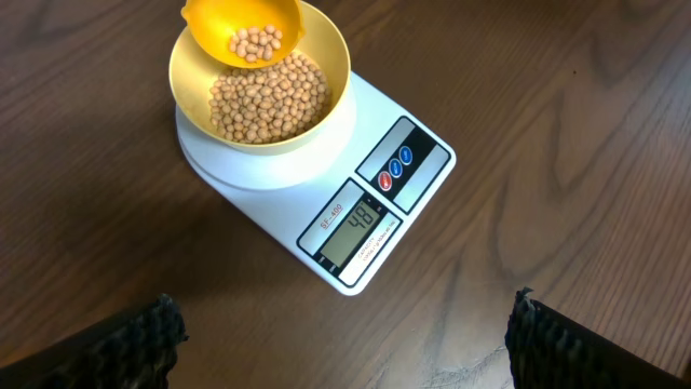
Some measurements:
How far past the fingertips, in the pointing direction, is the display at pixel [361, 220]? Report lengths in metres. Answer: 0.166
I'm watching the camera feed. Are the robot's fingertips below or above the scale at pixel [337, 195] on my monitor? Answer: Below.
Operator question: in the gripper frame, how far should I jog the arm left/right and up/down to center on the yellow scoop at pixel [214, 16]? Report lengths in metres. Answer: 0.093 to the left / 0.077 up
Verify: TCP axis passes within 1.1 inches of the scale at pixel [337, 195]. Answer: No.
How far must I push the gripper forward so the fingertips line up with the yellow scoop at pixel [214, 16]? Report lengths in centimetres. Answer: 20.3
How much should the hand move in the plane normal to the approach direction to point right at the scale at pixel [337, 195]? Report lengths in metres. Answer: 0.008 to the left / 0.049 down
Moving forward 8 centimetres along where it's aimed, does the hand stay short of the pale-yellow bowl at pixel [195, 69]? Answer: Yes.
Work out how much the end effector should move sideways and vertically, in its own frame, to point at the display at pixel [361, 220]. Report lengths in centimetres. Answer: 1.1 to the right / 6.6 down
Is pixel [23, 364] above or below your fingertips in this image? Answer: Below.
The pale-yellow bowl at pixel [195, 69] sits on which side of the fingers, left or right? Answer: left
